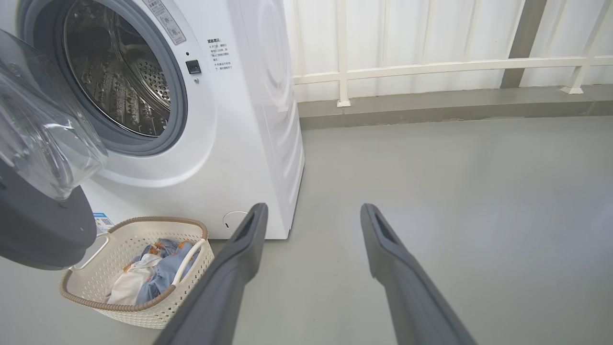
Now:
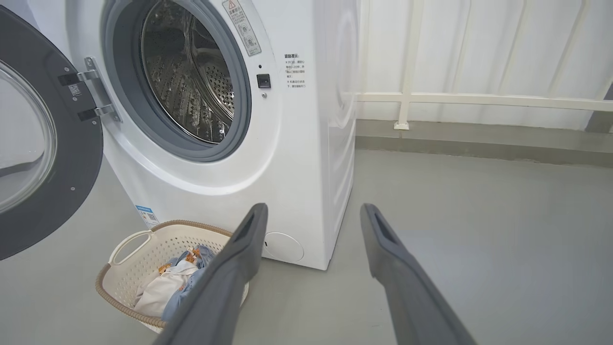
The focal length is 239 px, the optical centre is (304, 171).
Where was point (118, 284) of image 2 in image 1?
[83, 288]
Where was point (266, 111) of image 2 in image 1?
[201, 96]
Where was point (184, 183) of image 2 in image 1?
[134, 180]
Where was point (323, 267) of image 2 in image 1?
[284, 236]
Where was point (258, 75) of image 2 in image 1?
[187, 62]
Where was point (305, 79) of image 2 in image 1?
[230, 61]
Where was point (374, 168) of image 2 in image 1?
[324, 145]
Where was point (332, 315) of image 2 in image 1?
[295, 274]
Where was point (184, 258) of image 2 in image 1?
[147, 252]
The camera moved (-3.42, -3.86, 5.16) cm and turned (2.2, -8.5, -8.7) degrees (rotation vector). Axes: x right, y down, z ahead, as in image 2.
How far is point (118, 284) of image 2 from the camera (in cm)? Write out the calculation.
Same point in image 1: (83, 288)
Lens distortion: too large to triangulate
Depth ≈ 49.6 cm
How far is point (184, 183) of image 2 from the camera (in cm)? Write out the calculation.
Same point in image 1: (134, 180)
Lens distortion: small
With the camera's turn undone = (134, 180) rotated by (-2.2, 8.5, 8.7) degrees = (182, 167)
Parallax in y = 167 - 183 = -16 px
Pixels from centre = 167 - 171 = -4 px
Depth = (focal length * move down - pixels from centre * move ahead) / parallax = (239 * (-3.86) - (-4) * 5.16) / (-16) = (-922.54 - (-20.64)) / (-16) = -901.9 / (-16) = 56.4 cm
